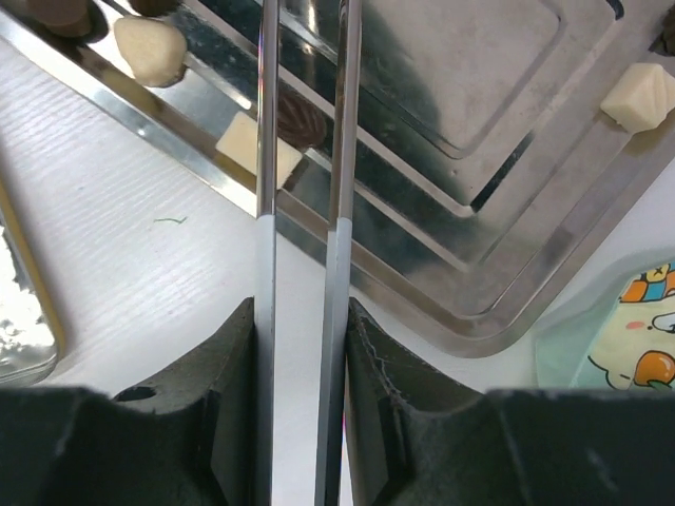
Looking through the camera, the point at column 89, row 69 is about 201 mm away.
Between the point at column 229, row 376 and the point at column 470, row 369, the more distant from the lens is the point at column 470, row 369.
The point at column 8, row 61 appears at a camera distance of 204 mm.
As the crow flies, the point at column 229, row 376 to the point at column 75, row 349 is 198 mm.
